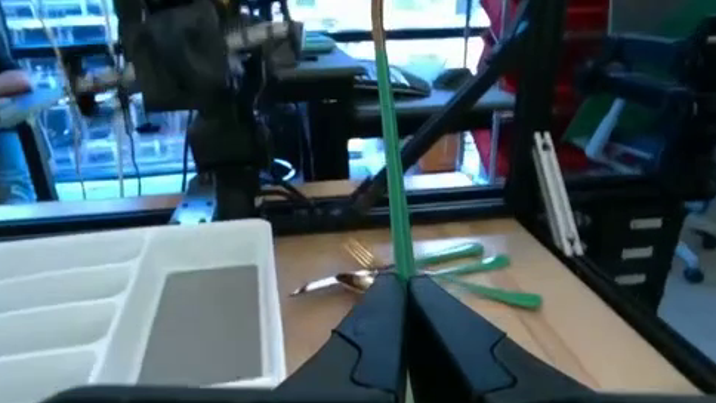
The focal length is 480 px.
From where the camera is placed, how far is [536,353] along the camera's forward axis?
39.9 centimetres

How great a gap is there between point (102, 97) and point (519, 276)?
42.8cm

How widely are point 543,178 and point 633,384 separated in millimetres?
271

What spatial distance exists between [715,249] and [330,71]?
7.641ft

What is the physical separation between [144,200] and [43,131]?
1.751m

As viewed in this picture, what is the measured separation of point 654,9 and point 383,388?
100.68 inches

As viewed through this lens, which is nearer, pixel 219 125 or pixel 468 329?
pixel 468 329

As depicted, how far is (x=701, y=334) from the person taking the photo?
176.1 centimetres

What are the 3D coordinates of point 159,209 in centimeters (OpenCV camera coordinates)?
(-26.6, 1.1, 63.1)

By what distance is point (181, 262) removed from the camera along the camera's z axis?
0.505 meters

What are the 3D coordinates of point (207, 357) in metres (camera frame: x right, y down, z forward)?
(-0.124, 0.128, 0.387)

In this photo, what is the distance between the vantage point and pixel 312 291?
0.484 meters

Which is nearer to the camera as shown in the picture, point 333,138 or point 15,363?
point 15,363

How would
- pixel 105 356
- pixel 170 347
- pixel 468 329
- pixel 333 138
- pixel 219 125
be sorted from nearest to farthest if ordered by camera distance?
pixel 468 329 → pixel 105 356 → pixel 170 347 → pixel 219 125 → pixel 333 138

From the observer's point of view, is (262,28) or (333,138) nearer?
(262,28)

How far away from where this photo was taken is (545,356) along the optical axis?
0.395m

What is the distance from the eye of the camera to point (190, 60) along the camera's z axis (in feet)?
1.147

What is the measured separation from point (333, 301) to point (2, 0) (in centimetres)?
338.4

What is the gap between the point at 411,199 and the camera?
0.658 metres

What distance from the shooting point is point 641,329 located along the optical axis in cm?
43.1

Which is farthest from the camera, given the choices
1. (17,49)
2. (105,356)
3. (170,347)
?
(17,49)

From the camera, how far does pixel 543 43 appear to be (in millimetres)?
542

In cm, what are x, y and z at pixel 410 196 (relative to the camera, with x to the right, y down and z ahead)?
(7.1, -0.7, 66.0)
